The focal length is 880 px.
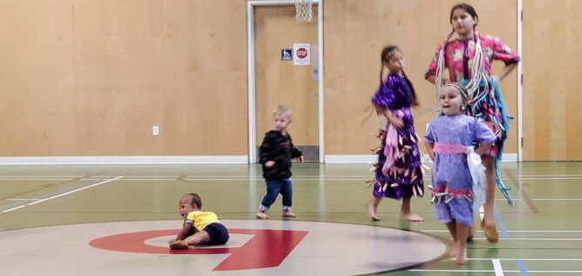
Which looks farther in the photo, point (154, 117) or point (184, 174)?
point (154, 117)

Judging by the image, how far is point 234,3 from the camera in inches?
562

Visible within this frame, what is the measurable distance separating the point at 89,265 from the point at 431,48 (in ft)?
32.4

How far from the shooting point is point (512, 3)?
13939mm

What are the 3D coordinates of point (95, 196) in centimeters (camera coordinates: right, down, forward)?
(-210, 62, 931)

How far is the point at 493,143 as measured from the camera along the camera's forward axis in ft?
19.1

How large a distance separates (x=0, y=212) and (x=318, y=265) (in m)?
3.92

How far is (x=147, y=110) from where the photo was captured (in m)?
14.6

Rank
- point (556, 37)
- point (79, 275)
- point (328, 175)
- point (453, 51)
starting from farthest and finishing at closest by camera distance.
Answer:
1. point (556, 37)
2. point (328, 175)
3. point (453, 51)
4. point (79, 275)

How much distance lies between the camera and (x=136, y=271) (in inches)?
195

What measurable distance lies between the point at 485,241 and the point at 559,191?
3664mm

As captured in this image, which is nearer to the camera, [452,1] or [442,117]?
[442,117]

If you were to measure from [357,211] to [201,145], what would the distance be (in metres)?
7.01

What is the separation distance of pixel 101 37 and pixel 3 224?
25.7 ft

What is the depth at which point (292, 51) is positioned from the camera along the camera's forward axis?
14437 mm

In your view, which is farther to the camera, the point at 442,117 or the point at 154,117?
the point at 154,117

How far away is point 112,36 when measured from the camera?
47.5 ft

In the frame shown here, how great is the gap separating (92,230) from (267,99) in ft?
26.6

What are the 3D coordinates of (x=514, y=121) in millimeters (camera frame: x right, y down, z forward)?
(3548, -257, 14186)

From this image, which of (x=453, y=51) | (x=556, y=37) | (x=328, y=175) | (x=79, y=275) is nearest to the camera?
(x=79, y=275)

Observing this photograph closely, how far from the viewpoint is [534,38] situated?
13960 millimetres

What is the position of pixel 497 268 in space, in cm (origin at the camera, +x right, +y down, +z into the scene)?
(118, 75, 509)

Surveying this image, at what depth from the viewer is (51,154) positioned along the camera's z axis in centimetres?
1471
